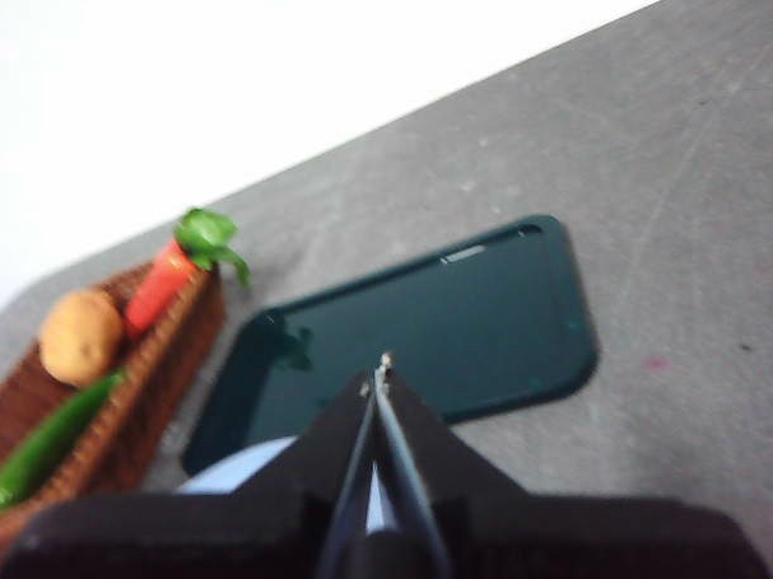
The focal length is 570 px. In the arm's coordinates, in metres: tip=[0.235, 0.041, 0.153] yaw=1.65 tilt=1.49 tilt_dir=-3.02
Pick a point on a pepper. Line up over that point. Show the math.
Pepper: pixel (47, 440)
Where the gripper would land: below the picture
Gap right in the picture ≈ -0.308 m
Gap up in the picture ≈ 0.220 m
Picture right, in the arm's axes = (cos(yaw), sin(yaw)) = (cos(1.65), sin(1.65)) = (-0.079, 0.997)
Picture up, in the arm's axes = (-sin(yaw), cos(yaw)) = (-0.997, -0.079)
Move = gap right * picture right + gap up * picture up = -0.308 * (-0.079, 0.997) + 0.220 * (-0.997, -0.079) = (-0.195, -0.324) m
New position = tip + move = (0.235, 0.041) + (-0.195, -0.324) = (0.040, -0.283) m
Distance to move = sqrt((-0.195)^2 + (-0.324)^2) = 0.378 m
Lined up already (within 0.02 m)? 0.378 >= 0.02, so no
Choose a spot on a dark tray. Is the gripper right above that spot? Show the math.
Dark tray: pixel (468, 318)
Where the gripper would land: below the picture
Gap right in the picture ≈ 0.006 m
Gap up in the picture ≈ 0.208 m
Picture right, in the arm's axes = (cos(yaw), sin(yaw)) = (cos(1.65), sin(1.65)) = (-0.079, 0.997)
Picture up, in the arm's axes = (-sin(yaw), cos(yaw)) = (-0.997, -0.079)
Move = gap right * picture right + gap up * picture up = 0.006 * (-0.079, 0.997) + 0.208 * (-0.997, -0.079) = (-0.208, -0.010) m
New position = tip + move = (0.235, 0.041) + (-0.208, -0.010) = (0.027, 0.031) m
Distance to move = sqrt((-0.208)^2 + (-0.010)^2) = 0.208 m
Lined up (within 0.02 m)? 0.208 >= 0.02, so no
